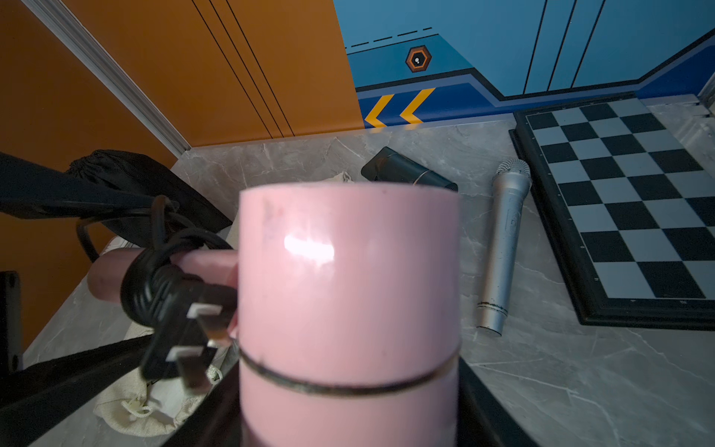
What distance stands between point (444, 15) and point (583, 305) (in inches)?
17.14

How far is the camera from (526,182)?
34.0cm

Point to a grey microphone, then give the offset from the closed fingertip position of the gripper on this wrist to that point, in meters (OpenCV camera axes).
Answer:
[503, 247], offset (0.189, -0.017, 0.213)

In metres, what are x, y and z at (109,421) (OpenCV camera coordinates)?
(-0.339, 0.268, 0.354)

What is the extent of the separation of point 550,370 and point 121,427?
0.544 meters

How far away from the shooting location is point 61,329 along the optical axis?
492 mm

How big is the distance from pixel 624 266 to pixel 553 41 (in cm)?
35.1

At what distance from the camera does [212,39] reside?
530 mm

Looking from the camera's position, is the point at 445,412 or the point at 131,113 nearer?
the point at 445,412

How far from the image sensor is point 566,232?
293mm

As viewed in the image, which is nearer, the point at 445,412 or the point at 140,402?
the point at 445,412

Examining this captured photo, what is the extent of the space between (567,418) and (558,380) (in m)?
0.028

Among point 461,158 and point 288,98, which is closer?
point 461,158

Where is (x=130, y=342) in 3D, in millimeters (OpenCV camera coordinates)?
(-131, 70, 150)

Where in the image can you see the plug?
(186, 348)

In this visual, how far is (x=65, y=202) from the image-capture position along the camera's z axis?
0.391 feet

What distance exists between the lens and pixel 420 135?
0.515 m

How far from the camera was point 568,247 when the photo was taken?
28.5cm

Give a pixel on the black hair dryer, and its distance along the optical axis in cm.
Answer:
[410, 174], 37.5 cm

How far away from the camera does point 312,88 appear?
565 mm
